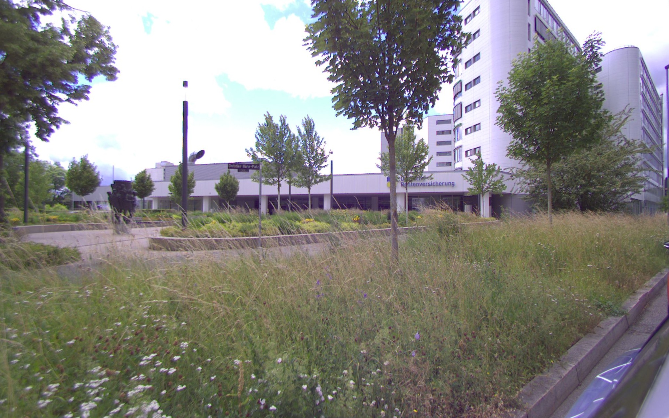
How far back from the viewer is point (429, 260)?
6.90 m

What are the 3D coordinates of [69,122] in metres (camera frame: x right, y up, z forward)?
(-8.85, 2.70, 11.76)

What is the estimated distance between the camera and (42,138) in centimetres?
1100

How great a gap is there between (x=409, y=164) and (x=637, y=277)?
14638 mm

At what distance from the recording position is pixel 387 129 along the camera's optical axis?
591 centimetres

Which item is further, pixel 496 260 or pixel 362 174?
pixel 362 174

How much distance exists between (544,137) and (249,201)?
53443mm

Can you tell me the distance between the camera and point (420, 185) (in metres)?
42.1

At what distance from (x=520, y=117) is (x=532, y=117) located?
1.56 ft

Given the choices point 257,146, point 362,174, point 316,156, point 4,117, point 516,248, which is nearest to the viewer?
point 516,248

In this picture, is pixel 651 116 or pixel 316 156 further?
pixel 651 116

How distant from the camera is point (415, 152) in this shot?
21.0 metres

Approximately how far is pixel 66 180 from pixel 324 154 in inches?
953

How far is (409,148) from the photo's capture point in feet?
66.9

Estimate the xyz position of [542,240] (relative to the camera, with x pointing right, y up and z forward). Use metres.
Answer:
(4.29, -0.69, 6.98)

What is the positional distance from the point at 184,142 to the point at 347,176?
32452mm

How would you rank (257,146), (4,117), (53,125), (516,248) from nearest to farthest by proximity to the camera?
(516,248)
(4,117)
(53,125)
(257,146)

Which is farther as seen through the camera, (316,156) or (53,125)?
(316,156)

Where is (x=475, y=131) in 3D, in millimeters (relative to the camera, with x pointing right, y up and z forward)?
(21144, 10229, 50162)

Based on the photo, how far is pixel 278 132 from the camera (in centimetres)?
2080

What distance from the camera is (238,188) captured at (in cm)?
5000

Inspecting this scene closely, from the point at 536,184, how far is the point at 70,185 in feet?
119

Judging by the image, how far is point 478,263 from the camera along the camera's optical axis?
272 inches
